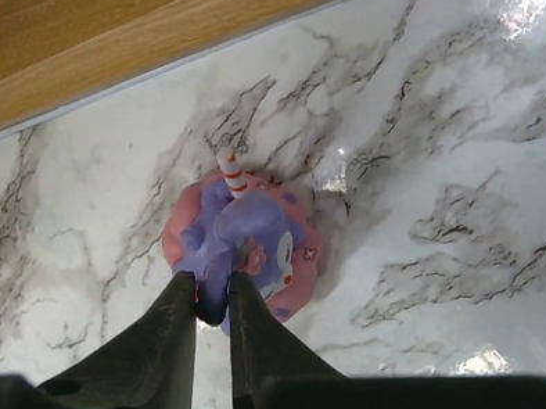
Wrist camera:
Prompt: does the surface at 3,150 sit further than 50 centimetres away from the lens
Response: no

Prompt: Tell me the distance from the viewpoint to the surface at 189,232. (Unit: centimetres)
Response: It's 17.2 centimetres away.

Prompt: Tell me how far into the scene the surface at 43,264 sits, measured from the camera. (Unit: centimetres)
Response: The surface at 43,264 sits about 27.8 centimetres away.

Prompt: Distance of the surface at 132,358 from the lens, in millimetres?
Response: Approximately 87 millimetres.

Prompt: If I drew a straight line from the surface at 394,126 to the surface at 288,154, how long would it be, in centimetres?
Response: Roughly 4.2 centimetres.

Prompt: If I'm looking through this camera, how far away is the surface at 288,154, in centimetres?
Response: It's 21.6 centimetres away.

